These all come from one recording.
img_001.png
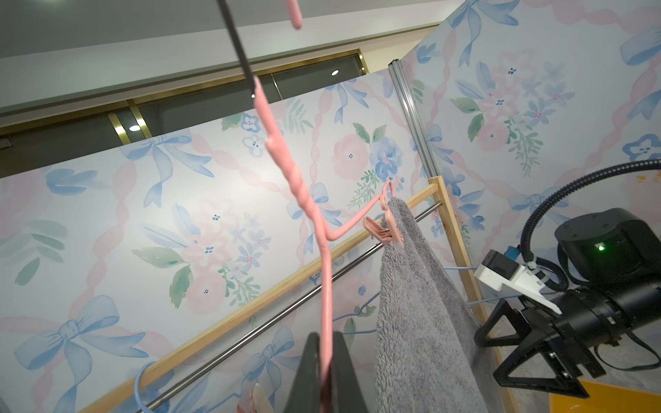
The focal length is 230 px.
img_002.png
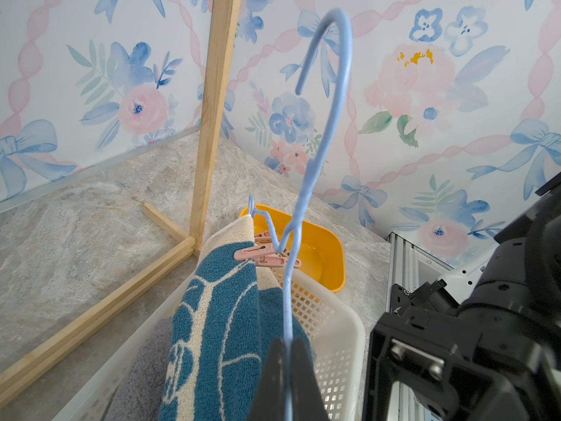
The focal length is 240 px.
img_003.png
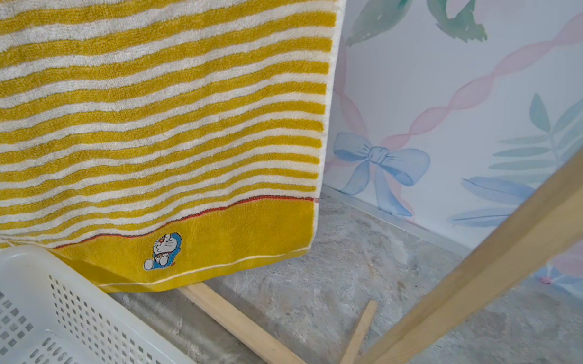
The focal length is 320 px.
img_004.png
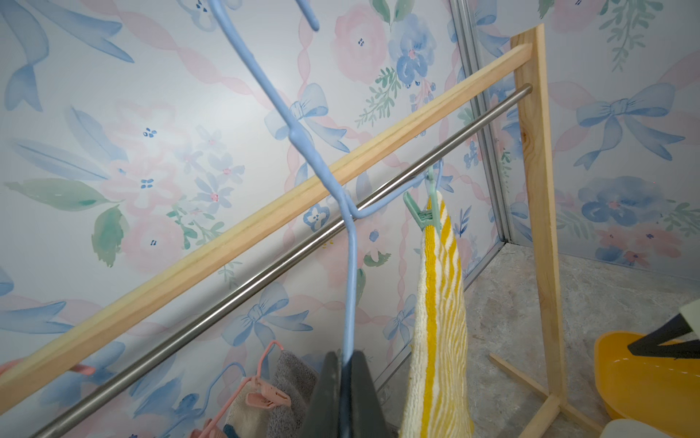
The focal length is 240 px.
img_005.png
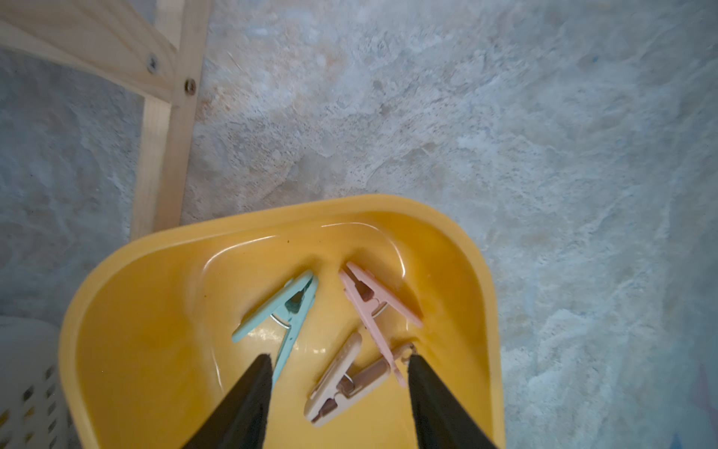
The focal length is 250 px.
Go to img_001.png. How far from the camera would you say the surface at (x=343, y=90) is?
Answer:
I'd say 76.9 cm.
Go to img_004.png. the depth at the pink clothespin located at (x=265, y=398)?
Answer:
Approximately 29.6 cm.
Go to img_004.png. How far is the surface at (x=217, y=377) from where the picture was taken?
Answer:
48.3 cm or so.
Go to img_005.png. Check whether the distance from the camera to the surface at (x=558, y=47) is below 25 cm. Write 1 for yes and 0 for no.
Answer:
1
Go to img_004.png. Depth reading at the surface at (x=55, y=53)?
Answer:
Depth: 32.9 cm.
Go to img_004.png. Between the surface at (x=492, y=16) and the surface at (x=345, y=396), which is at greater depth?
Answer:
It's the surface at (x=492, y=16).
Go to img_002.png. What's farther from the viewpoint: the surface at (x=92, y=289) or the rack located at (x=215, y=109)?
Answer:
The surface at (x=92, y=289) lies farther out.
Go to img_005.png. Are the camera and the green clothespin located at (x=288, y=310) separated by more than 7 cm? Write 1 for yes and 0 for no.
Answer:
1
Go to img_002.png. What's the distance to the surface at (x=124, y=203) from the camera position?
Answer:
Its depth is about 50.5 cm.
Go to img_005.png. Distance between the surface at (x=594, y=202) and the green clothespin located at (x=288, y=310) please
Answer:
21.8 cm
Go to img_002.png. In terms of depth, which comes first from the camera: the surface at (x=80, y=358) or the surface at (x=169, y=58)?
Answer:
the surface at (x=80, y=358)
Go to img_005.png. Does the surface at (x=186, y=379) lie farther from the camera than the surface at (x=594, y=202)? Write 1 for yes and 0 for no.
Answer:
0
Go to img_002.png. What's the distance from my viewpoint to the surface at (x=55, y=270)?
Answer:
It's 37.7 cm away.
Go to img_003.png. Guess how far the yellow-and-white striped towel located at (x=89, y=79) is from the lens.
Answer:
Close to 20.6 cm.
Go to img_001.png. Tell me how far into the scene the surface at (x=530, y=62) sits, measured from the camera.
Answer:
I'd say 57.8 cm.
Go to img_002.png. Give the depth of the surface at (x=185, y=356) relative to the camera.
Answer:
That's 17.8 cm.
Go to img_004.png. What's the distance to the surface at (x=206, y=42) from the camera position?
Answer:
41.0 cm or so.
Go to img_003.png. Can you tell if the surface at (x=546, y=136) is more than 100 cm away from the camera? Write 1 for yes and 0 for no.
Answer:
0
